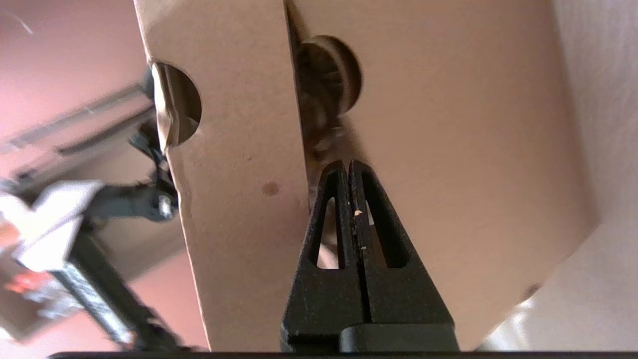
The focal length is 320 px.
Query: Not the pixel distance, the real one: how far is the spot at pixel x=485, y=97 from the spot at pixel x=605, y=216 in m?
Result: approximately 0.119 m
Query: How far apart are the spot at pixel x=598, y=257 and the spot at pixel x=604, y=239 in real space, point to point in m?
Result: approximately 0.016 m
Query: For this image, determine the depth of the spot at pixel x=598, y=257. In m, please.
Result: approximately 0.214 m
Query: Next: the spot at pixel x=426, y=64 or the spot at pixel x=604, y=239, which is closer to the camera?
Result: the spot at pixel x=426, y=64
